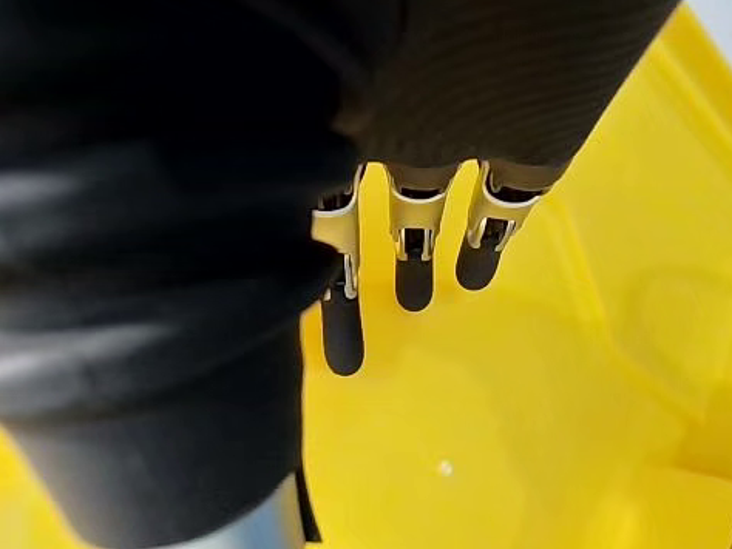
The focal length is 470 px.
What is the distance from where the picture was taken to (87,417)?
4.8 centimetres

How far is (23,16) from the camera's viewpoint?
0.036m

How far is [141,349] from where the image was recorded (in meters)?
0.046

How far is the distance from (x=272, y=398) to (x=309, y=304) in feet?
0.042

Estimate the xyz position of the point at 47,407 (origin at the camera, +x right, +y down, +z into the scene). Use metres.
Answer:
(-0.032, 0.013, 0.046)

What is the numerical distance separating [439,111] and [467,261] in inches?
3.50

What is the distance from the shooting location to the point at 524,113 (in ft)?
0.217

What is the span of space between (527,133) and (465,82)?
0.055 ft

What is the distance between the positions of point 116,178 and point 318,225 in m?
0.075

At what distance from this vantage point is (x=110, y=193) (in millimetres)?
42

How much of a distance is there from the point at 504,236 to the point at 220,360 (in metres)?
0.101

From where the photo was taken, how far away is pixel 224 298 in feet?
0.162

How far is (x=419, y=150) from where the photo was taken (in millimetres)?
76

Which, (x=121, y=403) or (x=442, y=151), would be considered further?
(x=442, y=151)

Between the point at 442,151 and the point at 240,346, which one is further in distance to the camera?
the point at 442,151

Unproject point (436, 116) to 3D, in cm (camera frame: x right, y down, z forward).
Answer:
(1.0, -2.1, 6.6)

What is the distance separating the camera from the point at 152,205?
0.044 meters

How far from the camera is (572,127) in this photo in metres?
0.072

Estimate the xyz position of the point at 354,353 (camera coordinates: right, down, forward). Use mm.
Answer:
(-4, 28, 162)

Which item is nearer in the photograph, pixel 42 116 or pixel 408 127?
pixel 42 116
